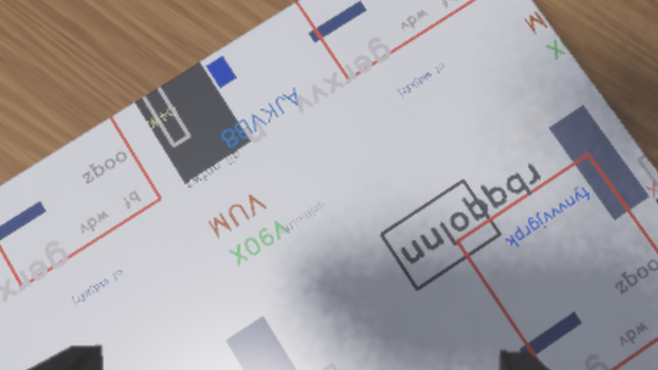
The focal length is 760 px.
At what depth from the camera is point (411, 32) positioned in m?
0.267

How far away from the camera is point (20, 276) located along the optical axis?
268 millimetres

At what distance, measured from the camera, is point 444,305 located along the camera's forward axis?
0.825ft

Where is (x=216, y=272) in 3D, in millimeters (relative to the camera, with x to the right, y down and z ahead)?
(-37, 29, 261)

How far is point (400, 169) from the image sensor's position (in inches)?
10.23

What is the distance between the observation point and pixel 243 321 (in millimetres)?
258

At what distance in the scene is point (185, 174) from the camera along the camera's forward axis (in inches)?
10.52

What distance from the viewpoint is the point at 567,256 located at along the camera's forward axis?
0.250 meters

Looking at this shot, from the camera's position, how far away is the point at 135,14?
32.4cm
